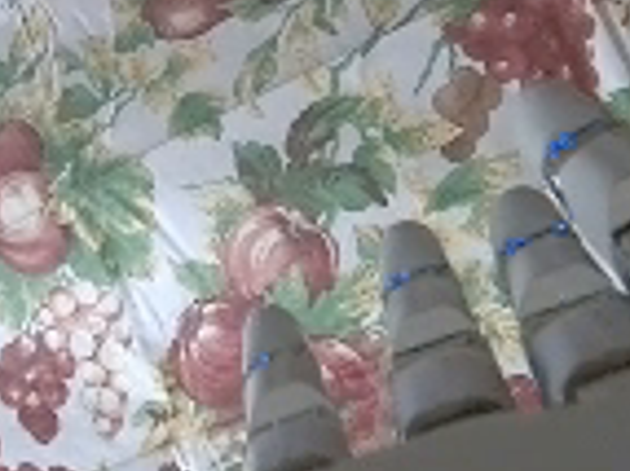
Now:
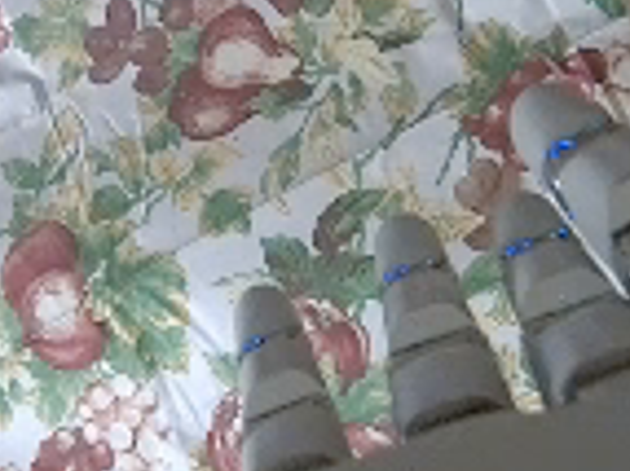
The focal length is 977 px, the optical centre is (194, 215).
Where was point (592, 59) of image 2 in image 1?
out of view
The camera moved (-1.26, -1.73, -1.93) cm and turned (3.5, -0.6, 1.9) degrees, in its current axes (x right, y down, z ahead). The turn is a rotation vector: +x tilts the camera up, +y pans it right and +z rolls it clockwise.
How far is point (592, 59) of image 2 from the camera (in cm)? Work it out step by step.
Match in image 1: out of view, so can't triangulate
Estimated depth: about 55.2 cm
